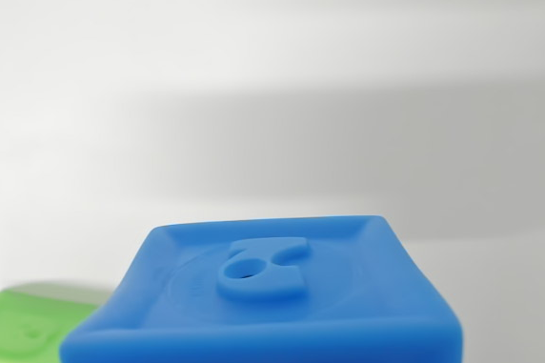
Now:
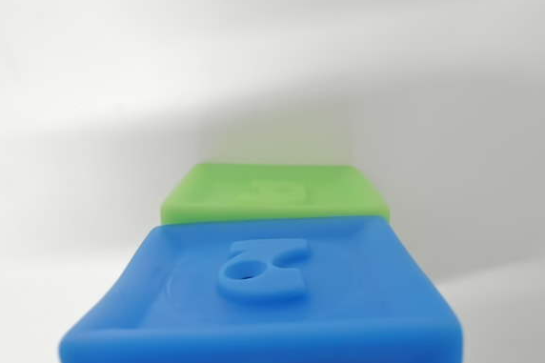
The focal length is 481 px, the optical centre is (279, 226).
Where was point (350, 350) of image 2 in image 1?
moved
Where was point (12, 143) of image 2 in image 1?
out of view
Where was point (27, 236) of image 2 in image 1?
out of view
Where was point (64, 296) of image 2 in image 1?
out of view
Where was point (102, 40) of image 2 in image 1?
out of view
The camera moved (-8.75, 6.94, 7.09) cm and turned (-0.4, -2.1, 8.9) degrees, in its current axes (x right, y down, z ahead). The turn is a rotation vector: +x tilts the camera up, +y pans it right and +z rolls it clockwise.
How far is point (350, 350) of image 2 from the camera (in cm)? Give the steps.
In image 1: it moved, so can't triangulate
Depth by eye ≈ 7.2 cm
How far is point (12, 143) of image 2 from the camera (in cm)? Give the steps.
In image 1: out of view, so can't triangulate
Depth by eye ≈ 15.9 cm
